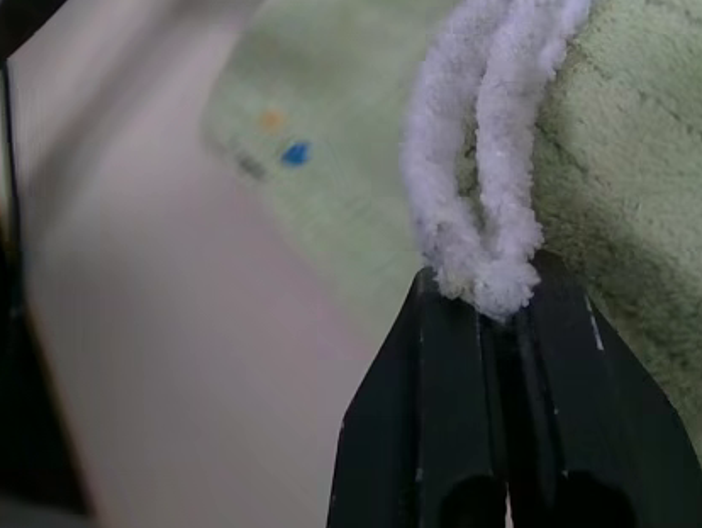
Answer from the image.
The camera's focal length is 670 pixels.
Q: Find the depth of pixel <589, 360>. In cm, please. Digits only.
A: 6.6
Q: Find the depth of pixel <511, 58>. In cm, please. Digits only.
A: 9.7
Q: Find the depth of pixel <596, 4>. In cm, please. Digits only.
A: 9.1
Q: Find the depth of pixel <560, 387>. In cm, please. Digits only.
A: 6.4
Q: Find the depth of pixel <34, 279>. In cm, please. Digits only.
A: 30.2
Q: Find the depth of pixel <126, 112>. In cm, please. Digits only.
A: 32.4
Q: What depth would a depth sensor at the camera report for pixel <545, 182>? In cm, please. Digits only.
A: 9.7
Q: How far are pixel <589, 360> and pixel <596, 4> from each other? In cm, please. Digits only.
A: 5.5
